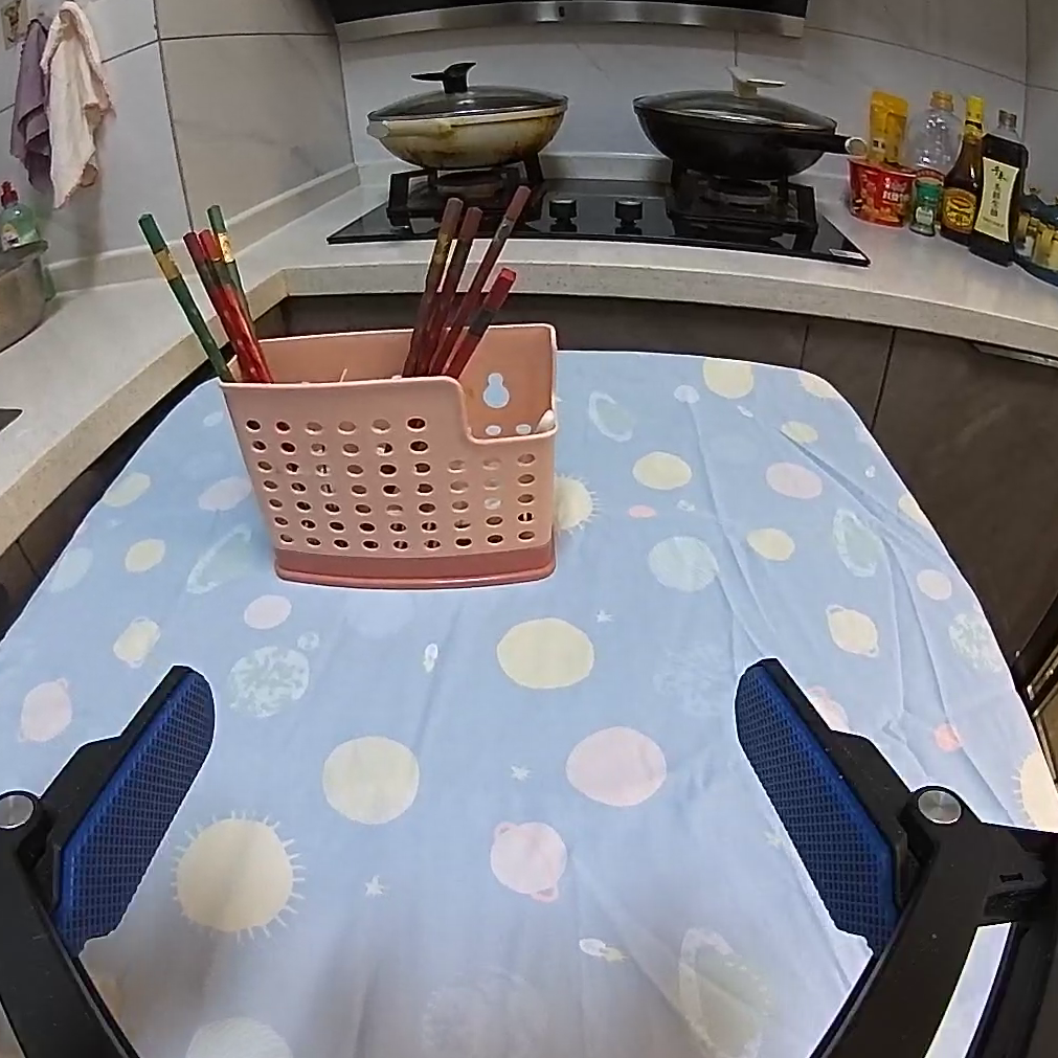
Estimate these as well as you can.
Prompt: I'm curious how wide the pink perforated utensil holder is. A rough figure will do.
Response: 177 mm

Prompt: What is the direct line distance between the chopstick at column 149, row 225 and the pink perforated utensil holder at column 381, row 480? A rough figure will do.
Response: 191 mm

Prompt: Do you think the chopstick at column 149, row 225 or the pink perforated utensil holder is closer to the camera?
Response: The chopstick

